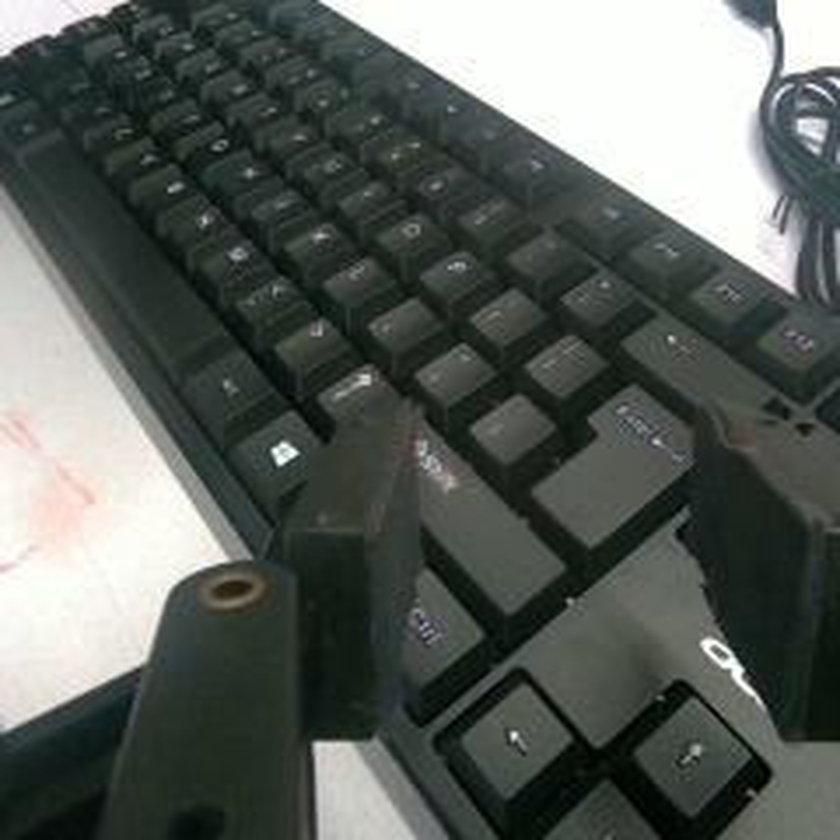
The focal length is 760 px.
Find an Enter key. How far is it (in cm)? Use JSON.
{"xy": [610, 498], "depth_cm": 14.2}
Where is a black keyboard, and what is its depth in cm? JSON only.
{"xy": [334, 246], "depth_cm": 18.9}
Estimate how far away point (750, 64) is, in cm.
27.1
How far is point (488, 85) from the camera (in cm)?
27.0
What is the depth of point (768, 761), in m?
0.12
